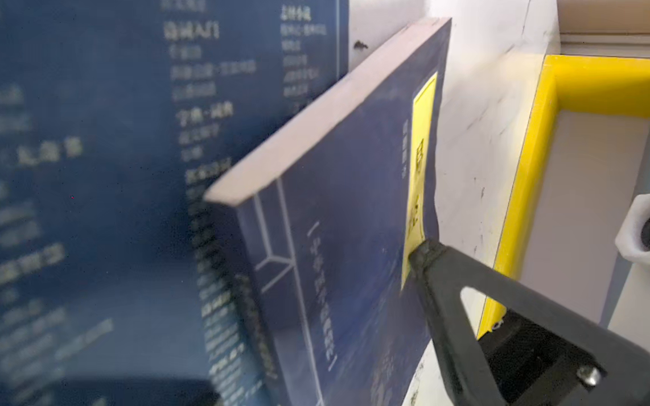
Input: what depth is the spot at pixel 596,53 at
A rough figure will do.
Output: About 55 cm
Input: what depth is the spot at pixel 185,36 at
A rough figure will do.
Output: About 7 cm
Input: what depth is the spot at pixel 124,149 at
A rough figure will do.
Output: About 6 cm
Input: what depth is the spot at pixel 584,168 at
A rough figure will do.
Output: About 58 cm
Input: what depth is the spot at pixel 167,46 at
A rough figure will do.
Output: About 6 cm
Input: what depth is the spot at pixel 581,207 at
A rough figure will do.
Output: About 58 cm
